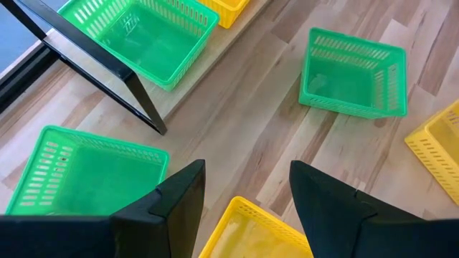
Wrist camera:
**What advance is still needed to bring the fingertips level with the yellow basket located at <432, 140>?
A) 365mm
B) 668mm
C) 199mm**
C

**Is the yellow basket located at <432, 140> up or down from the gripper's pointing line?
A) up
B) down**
B

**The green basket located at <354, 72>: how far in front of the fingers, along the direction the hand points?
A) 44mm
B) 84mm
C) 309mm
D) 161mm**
C

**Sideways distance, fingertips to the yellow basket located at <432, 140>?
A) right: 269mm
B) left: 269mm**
A

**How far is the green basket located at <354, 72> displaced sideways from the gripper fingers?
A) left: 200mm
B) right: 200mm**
B

